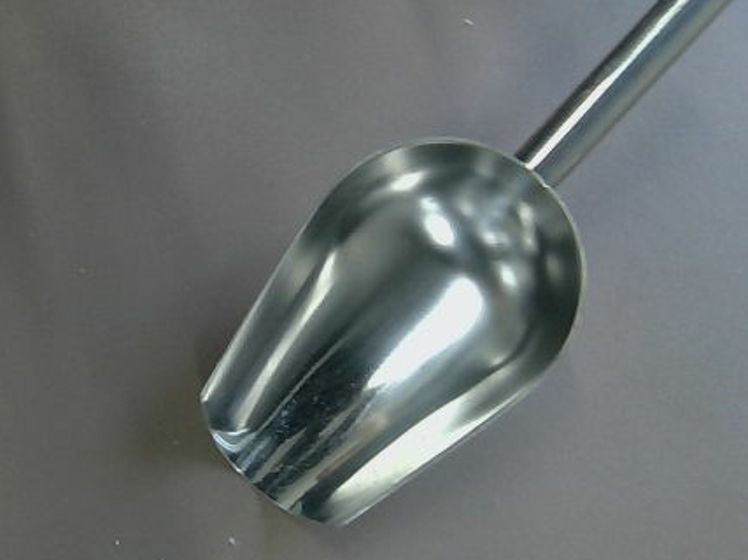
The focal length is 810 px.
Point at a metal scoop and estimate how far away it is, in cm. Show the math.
Position in the image: (405, 335)
Edge pixels: (397, 149), (581, 295)
Span in pixels = sqrt((581 - 397)**2 + (295 - 149)**2) = 235 px
Real span ~ 8.2 cm
Depth = focal length * real span / span in pixels = 810 * 8.2 / 235 = 28.3 cm
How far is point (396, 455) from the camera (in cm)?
29.4
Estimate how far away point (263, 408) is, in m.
0.30
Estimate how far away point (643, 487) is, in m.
0.30
